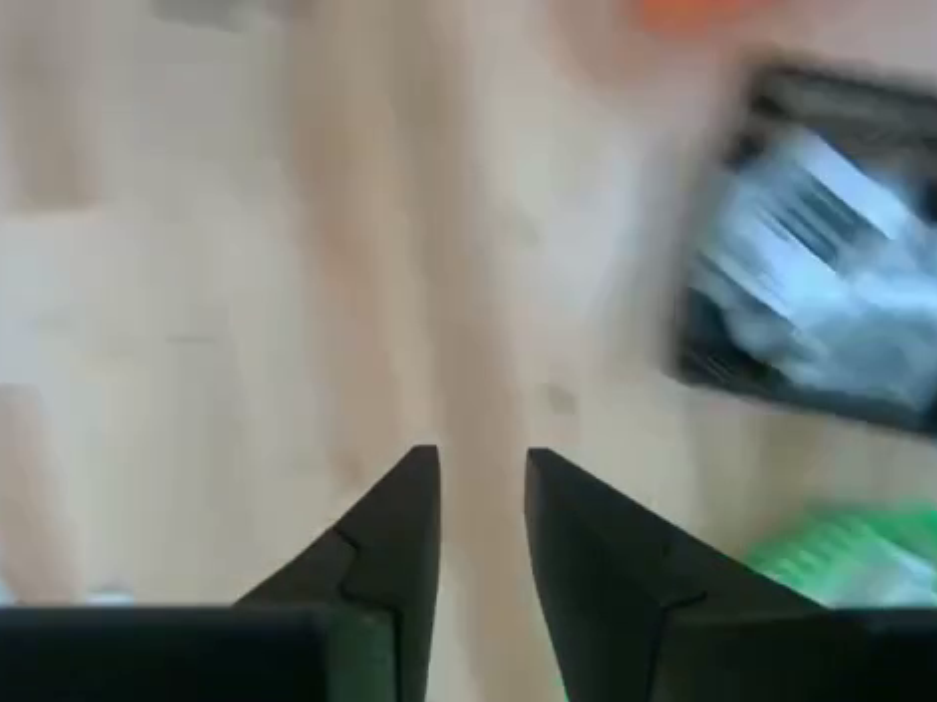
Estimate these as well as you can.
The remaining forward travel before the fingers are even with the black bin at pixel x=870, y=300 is 13.5 centimeters.
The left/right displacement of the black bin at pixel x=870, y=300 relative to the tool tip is 15.3 centimeters to the right.
